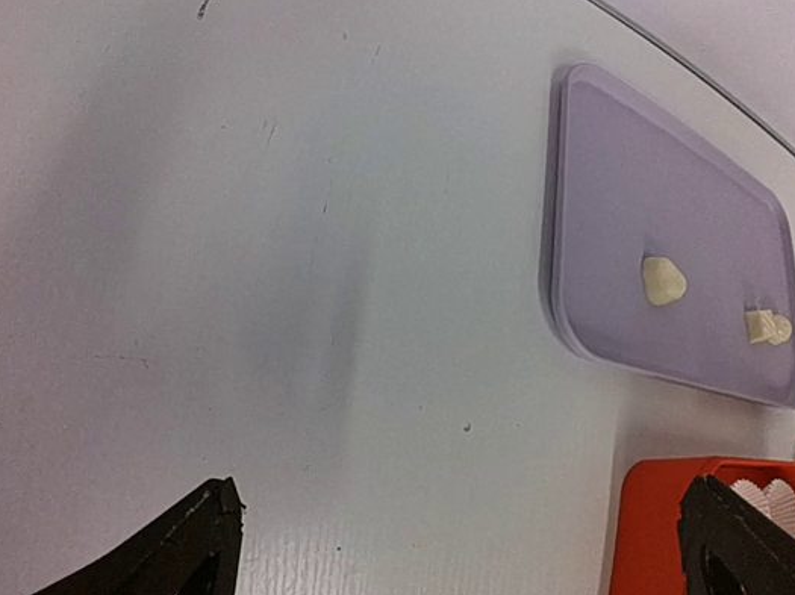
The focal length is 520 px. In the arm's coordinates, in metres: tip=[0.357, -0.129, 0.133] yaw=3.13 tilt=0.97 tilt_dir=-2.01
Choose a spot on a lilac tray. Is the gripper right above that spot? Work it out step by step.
Lilac tray: at (645, 188)
Spot straight below the gripper: (302, 481)
Gap right in the picture ≈ 0.223 m
Gap up in the picture ≈ 0.197 m
Picture right, in the arm's axes = (cos(yaw), sin(yaw)) = (cos(3.13), sin(3.13)) = (-1.000, 0.012)
Picture up, in the arm's axes = (-sin(yaw), cos(yaw)) = (-0.012, -1.000)
Move = gap right × picture right + gap up × picture up = 0.223 × (-1.000, 0.012) + 0.197 × (-0.012, -1.000) = (-0.225, -0.194) m
Goal = tip + move = (0.357, -0.129) + (-0.225, -0.194) = (0.132, -0.323) m
Length of the move = √((-0.225)² + (-0.194)²) = 0.297 m
Lined up (within 0.02 m)? 0.297 ≥ 0.02, so no
